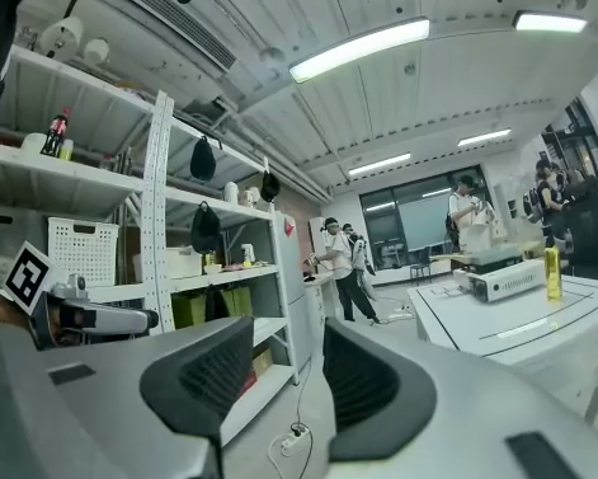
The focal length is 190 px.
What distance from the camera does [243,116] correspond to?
185.3 centimetres

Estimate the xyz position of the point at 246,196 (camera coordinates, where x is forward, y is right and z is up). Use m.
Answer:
(1.420, -0.402, 0.332)

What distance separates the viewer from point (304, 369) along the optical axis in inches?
65.23

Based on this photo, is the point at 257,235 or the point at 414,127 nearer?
the point at 257,235

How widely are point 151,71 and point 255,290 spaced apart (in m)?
2.035

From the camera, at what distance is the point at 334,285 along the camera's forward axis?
3221 millimetres

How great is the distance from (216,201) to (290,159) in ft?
9.053

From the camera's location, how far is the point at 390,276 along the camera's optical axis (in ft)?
15.335

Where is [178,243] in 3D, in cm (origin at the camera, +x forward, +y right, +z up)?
(142.5, -99.9, -4.4)

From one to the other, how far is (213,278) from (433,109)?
3.718 metres

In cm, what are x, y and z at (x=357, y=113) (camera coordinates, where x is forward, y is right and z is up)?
(240.2, 87.2, 181.4)

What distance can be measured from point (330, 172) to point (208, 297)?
4.010 meters

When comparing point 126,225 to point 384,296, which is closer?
point 126,225

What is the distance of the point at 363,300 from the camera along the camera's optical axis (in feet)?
8.262

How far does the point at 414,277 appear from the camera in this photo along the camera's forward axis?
14.018ft

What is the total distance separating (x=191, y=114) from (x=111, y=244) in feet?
5.592

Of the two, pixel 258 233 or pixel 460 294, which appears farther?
pixel 258 233

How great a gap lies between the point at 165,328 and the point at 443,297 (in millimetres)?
1132

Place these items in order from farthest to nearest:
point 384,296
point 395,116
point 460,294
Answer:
point 384,296 → point 395,116 → point 460,294

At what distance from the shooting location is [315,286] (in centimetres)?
246.2

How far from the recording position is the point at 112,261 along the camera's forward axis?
0.512 metres

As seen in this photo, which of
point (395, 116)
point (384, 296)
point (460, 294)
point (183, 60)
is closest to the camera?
point (460, 294)

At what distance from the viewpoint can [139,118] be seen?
2.329ft
